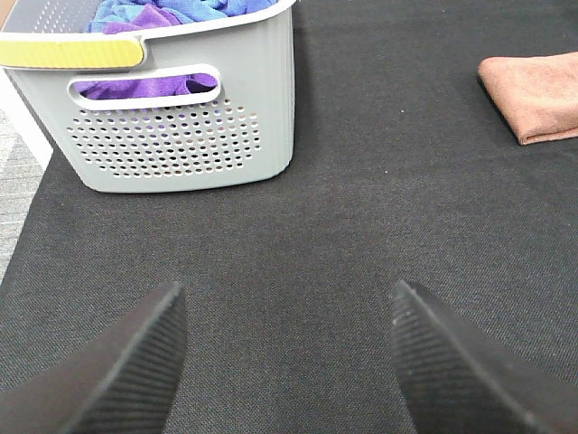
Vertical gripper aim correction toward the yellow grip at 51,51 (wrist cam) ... up
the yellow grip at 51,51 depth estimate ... 13.0 inches
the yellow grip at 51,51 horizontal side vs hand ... left
